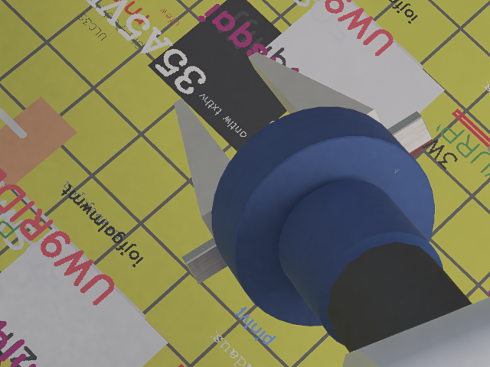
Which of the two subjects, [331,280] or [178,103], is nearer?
[331,280]

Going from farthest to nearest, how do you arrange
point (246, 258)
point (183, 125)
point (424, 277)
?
point (183, 125) → point (246, 258) → point (424, 277)

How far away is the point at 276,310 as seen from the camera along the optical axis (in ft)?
2.487

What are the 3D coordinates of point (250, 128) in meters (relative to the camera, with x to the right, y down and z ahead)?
(0.003, -0.029, 1.016)

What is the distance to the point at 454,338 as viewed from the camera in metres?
0.634

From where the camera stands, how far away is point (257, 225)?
737mm

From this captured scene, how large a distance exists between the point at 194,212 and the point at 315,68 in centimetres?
11.0

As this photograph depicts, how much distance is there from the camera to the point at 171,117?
101.0 centimetres

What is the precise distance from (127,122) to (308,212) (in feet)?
0.963

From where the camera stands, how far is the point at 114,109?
1006mm

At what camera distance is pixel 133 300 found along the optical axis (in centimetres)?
96.5

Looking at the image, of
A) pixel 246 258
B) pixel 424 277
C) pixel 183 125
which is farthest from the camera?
pixel 183 125

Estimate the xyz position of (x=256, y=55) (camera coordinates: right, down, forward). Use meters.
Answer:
(0.005, -0.058, 0.866)

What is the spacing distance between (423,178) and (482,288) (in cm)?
26.0

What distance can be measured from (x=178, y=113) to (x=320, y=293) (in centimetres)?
17.7

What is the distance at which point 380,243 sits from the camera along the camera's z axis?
27.55 inches

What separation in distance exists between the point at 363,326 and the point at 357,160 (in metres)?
0.086

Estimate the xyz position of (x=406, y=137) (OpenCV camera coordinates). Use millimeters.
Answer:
(65, -19, 776)

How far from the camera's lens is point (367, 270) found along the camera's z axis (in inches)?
27.17

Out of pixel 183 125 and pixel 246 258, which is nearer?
pixel 246 258

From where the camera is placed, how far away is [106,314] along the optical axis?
0.960 meters

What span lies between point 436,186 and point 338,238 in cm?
32.1
